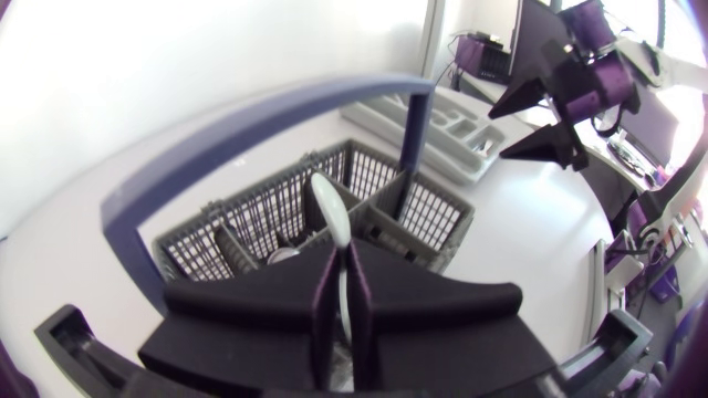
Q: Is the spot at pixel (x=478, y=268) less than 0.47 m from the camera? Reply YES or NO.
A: YES
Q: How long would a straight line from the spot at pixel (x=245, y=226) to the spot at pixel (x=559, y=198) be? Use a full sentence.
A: As the crow flies, the spot at pixel (x=245, y=226) to the spot at pixel (x=559, y=198) is 59.5 cm.
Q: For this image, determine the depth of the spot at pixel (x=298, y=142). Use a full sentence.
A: The distance between the lens and the spot at pixel (x=298, y=142) is 47.1 cm.
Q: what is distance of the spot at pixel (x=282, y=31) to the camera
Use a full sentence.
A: In this image, the depth of the spot at pixel (x=282, y=31) is roughly 61.5 cm.
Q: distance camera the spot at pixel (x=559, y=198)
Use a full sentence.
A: The estimated depth of the spot at pixel (x=559, y=198) from the camera is 40.1 cm.
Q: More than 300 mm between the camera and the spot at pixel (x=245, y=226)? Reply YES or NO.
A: NO
